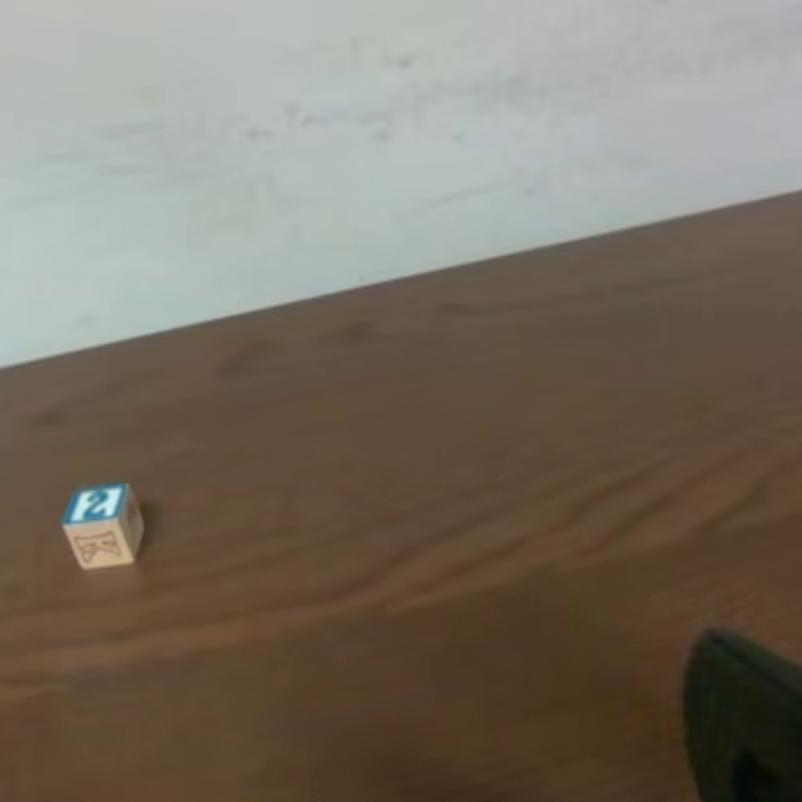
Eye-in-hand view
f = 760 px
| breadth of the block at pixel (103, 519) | 0.039 m |
